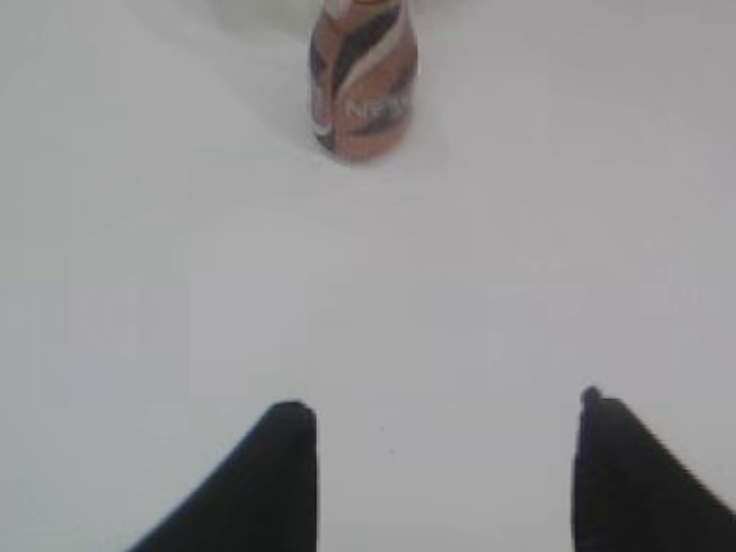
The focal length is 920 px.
Prompt: Figure out whether the spot at <51, 210> or the bottle at <362, 58> is nearer the camera.
Response: The bottle at <362, 58>.

Prompt: Compute the depth of the spot at <193, 296> in camera coordinates.
Response: 50.1 cm.

Prompt: What's the straight distance from the bottle at <362, 58> over to the spot at <137, 159>?
Response: 15.9 cm.

Prompt: The spot at <137, 159> — depth?
Response: 53.2 cm.

Prompt: Is it the spot at <98, 393> or the spot at <594, 36> that's farther from the camera?
Response: The spot at <594, 36>.

Prompt: 30 cm — is the spot at <70, 240> closer than that to the camera?
Response: No.

Prompt: how far between the spot at <51, 210> and the spot at <193, 296>
Response: 9.5 cm.

